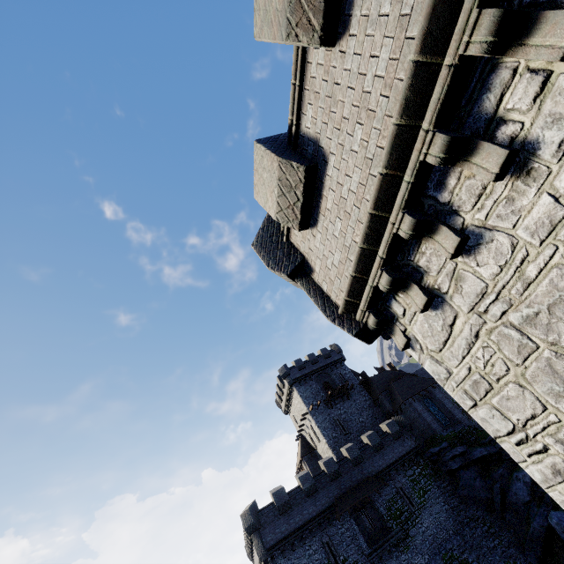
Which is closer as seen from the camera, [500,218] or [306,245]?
[500,218]

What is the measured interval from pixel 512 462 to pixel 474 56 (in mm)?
41291

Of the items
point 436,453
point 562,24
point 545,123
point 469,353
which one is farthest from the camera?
point 436,453

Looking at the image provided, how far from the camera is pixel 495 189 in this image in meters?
3.08

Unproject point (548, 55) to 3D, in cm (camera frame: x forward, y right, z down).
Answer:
(235, 222, -188)

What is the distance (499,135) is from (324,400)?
4324 cm

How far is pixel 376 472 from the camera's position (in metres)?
30.1

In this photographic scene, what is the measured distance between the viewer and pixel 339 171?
15.4 ft

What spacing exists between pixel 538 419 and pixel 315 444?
44107mm

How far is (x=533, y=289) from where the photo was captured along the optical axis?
9.87ft

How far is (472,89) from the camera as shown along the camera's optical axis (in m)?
3.03

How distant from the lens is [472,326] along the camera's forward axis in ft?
12.2

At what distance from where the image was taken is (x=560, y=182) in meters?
2.61

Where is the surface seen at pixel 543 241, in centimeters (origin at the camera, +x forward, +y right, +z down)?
(283, 262, -41)

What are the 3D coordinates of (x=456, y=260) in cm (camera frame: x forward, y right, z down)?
(369, 228, -28)

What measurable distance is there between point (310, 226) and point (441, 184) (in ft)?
9.02

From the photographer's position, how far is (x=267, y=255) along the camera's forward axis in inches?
285

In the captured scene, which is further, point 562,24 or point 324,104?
point 324,104

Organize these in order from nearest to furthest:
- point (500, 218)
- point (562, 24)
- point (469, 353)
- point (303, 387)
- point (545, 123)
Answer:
1. point (562, 24)
2. point (545, 123)
3. point (500, 218)
4. point (469, 353)
5. point (303, 387)

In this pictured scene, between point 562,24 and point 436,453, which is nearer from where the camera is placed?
point 562,24

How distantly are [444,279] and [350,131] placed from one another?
2.57 m

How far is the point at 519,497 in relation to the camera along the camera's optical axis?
26812 millimetres

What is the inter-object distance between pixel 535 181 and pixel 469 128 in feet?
3.00
